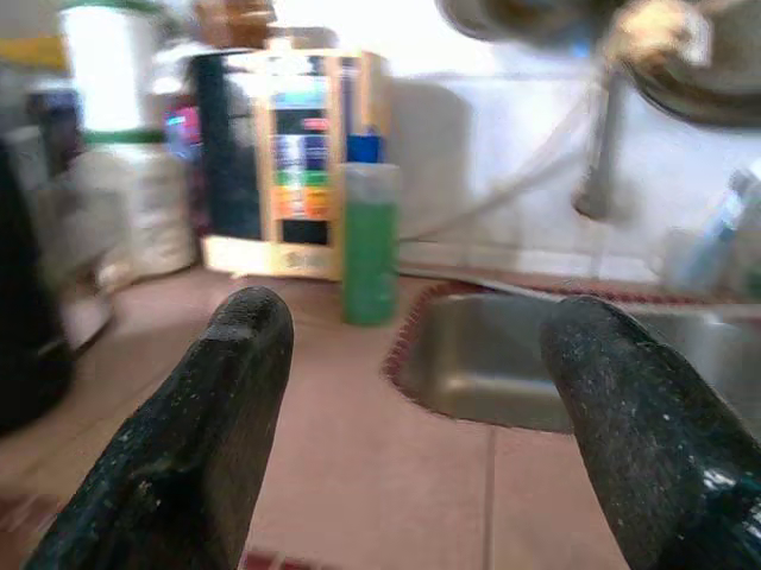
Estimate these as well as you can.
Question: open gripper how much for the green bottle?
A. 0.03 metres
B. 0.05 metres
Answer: B

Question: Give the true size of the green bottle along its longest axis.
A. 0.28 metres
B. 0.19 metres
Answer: B

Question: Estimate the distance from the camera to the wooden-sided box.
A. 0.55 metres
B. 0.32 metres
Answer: A

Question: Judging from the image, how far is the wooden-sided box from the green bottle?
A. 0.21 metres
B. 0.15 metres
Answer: B

